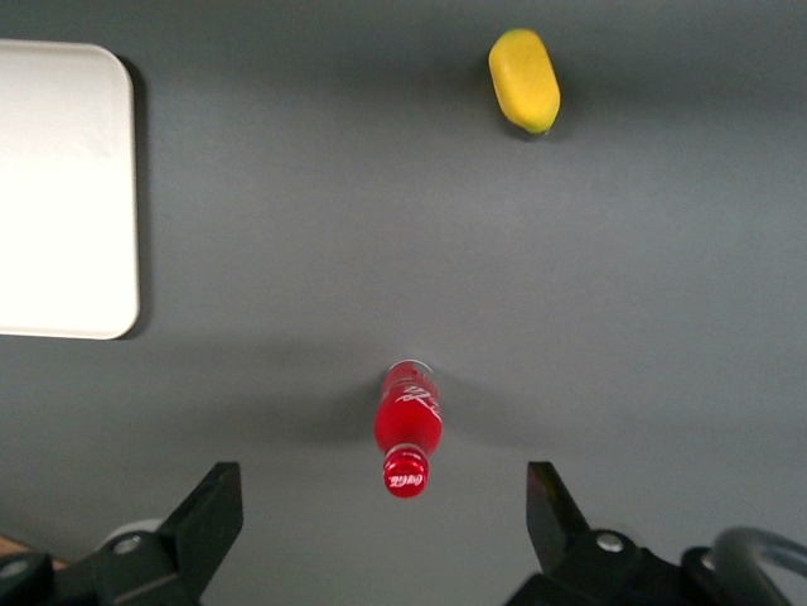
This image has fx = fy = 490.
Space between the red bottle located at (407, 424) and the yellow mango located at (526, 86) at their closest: 8.8 inches
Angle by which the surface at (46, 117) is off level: 0°
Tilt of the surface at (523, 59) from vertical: 83°
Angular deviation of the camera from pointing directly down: 7°
